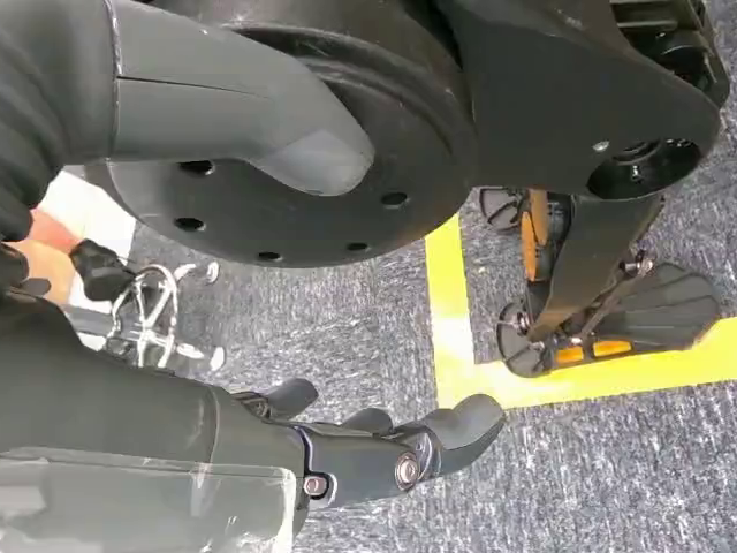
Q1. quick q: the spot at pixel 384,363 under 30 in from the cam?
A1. Yes.

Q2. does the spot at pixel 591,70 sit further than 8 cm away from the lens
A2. Yes.

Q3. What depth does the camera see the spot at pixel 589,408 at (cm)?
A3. The spot at pixel 589,408 sits about 46.1 cm away.

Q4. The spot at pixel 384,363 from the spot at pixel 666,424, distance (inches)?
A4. It's about 11.8 in.

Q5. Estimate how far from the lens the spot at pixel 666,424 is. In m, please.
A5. Estimated at 0.423 m.

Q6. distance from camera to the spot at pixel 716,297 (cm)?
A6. That's 41.8 cm.

